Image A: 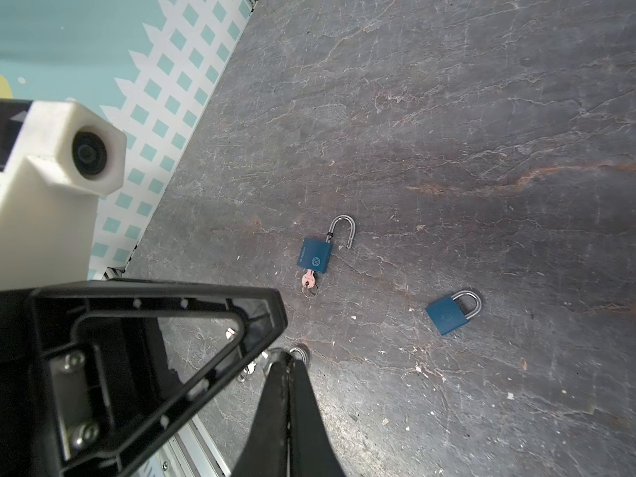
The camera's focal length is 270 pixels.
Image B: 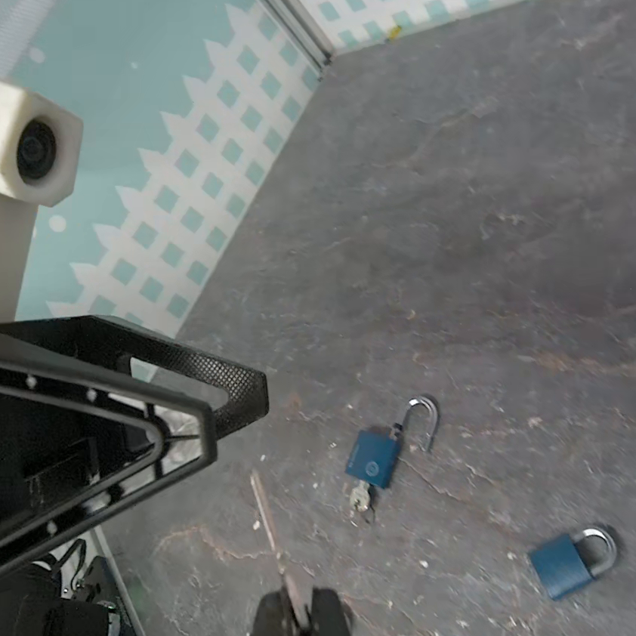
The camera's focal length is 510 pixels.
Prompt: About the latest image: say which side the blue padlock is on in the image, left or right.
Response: Right

